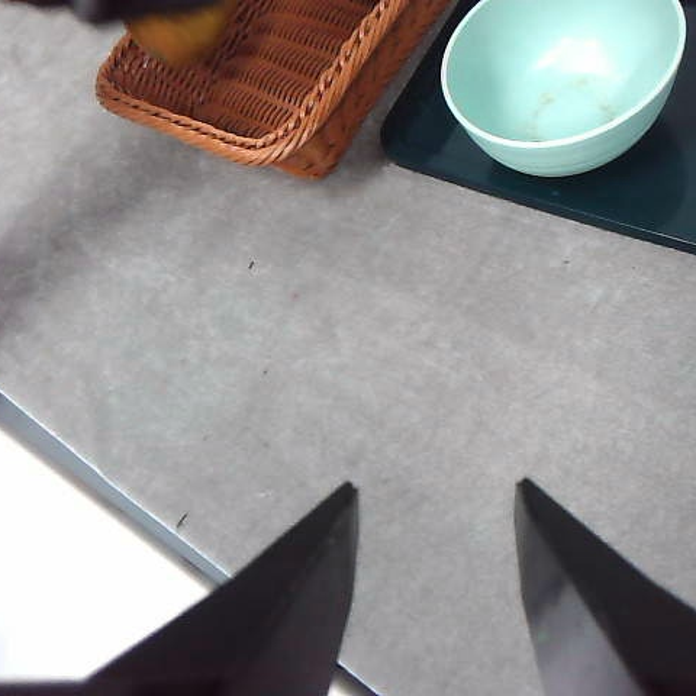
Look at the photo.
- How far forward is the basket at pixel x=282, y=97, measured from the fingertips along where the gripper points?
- 386 millimeters
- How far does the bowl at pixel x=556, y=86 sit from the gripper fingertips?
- 326 millimeters
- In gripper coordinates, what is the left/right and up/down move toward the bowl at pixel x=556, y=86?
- 71 millimeters to the right; 75 millimeters up
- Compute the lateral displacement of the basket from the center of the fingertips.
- 106 millimeters to the left
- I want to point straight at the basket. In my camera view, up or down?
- up
